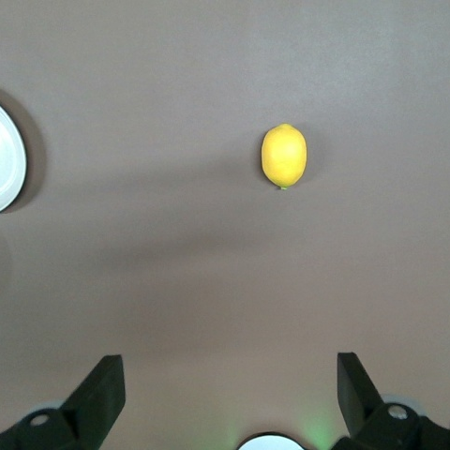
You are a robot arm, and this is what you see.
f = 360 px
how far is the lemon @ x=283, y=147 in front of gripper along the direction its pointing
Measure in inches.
13.6
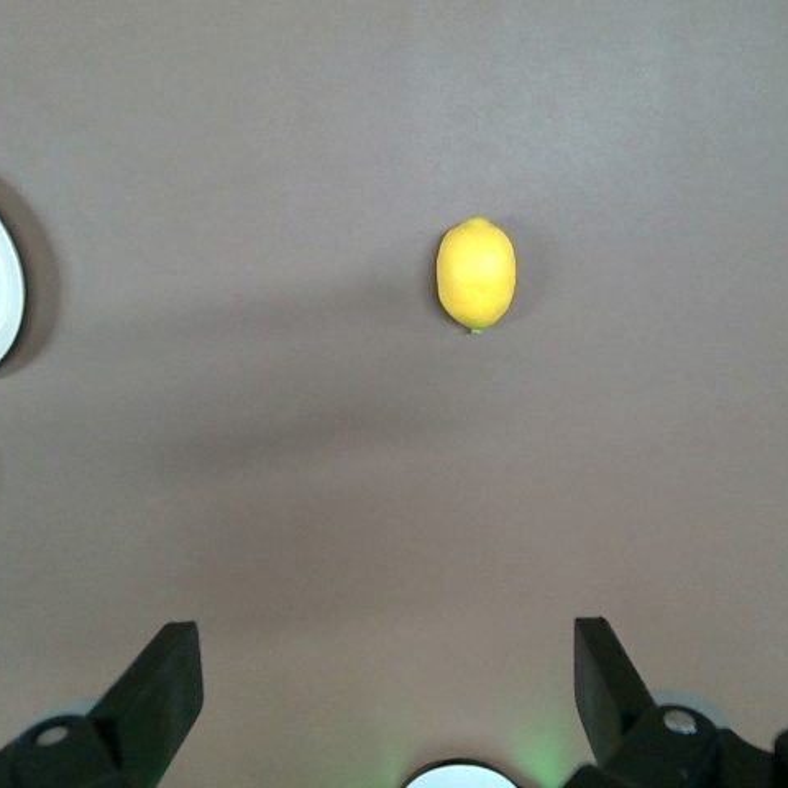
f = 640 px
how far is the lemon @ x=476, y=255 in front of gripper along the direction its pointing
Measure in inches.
13.5
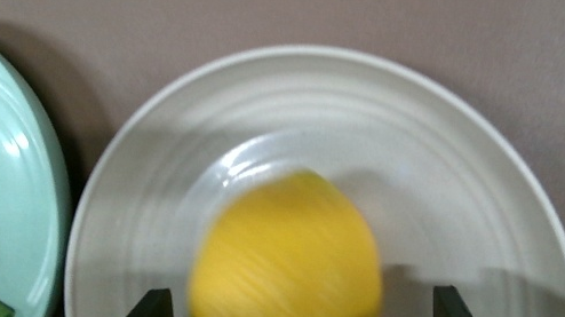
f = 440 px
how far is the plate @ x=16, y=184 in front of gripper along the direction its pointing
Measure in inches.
2.1
